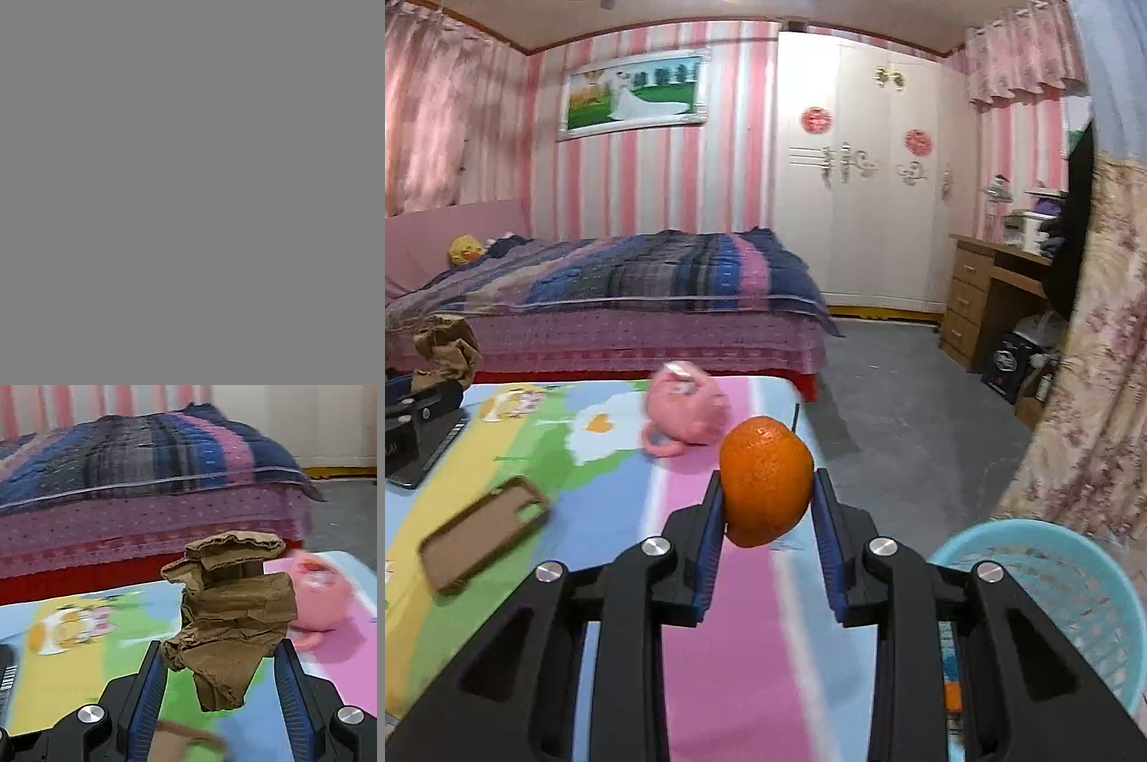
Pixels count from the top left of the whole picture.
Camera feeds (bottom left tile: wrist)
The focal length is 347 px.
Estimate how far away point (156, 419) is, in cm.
185.2
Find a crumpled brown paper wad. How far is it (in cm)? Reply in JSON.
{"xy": [234, 615], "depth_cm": 11.8}
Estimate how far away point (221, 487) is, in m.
1.027
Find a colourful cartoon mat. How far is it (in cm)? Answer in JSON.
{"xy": [52, 674], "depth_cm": 31.1}
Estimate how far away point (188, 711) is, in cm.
27.5
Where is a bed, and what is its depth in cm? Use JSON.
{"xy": [85, 501], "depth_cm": 97.4}
